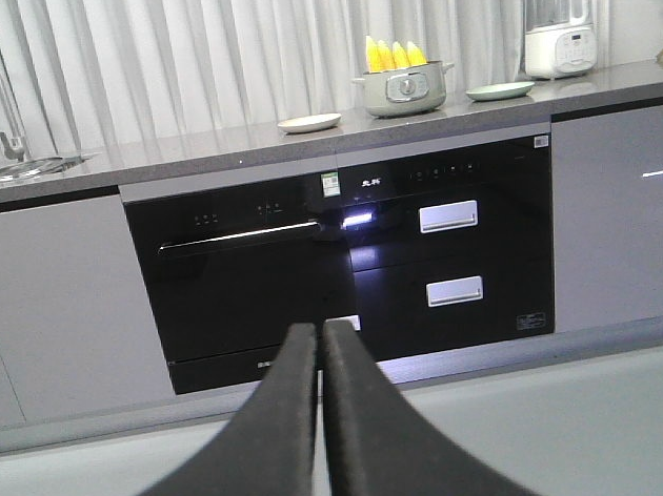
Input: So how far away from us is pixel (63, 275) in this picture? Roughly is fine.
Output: Approx. 1.43 m
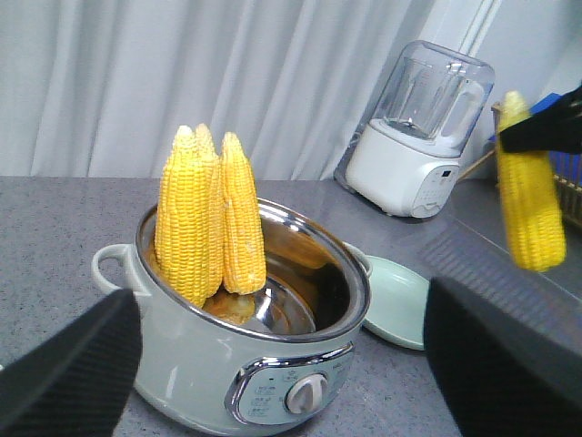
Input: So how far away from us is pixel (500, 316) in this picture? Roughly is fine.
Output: Approx. 0.10 m
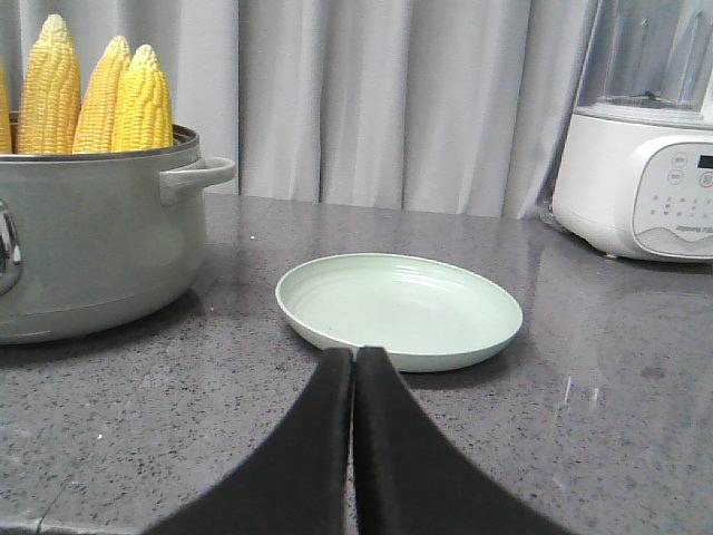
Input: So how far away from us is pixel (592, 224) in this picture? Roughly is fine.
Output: Approx. 0.70 m
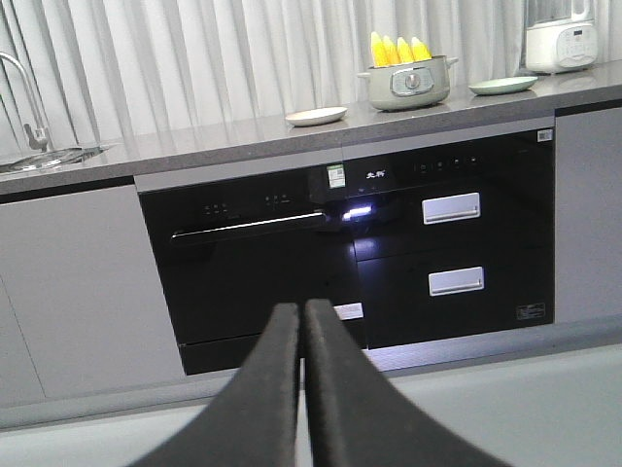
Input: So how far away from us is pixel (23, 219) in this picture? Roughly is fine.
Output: Approx. 1.38 m
